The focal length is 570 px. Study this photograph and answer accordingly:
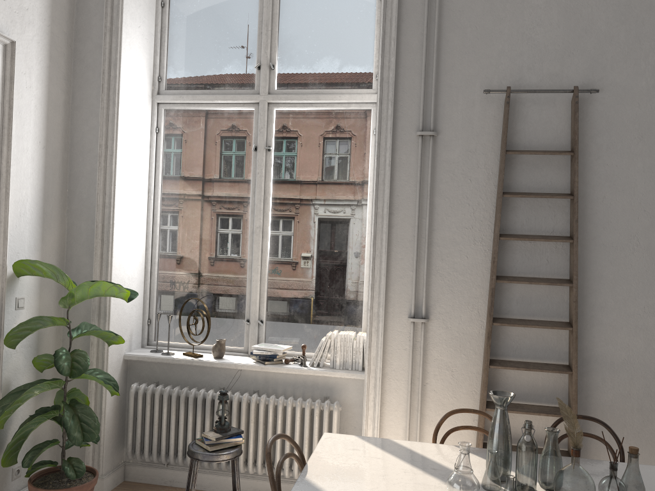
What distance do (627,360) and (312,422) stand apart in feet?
6.71

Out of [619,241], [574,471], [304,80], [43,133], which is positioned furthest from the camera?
[304,80]

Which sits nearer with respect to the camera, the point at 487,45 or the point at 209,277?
the point at 487,45

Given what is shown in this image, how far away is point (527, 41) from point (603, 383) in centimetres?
211

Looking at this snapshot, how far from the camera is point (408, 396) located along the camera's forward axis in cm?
353

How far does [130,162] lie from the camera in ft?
13.5

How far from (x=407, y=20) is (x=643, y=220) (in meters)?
1.87

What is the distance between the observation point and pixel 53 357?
3.53 m

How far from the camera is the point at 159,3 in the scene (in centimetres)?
437

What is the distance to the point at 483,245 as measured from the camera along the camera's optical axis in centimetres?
349

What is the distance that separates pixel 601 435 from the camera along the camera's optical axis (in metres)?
3.37

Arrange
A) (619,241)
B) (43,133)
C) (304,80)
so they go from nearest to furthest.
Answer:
(619,241) < (43,133) < (304,80)

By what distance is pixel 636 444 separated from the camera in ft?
11.0

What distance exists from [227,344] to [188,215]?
1.03 meters

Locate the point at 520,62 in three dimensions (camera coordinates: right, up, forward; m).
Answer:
(1.18, 1.15, 3.46)

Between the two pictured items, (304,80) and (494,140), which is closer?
(494,140)

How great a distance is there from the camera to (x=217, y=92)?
4310mm

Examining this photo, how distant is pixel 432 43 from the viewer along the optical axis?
3551 mm

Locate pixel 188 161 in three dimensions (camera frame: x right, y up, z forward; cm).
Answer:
(-107, 69, 437)

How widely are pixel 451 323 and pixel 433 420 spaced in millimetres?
619

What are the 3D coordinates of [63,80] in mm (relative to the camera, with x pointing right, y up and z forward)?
(-1811, 1166, 3884)

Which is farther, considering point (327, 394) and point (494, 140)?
point (327, 394)

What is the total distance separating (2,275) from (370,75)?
2.76m
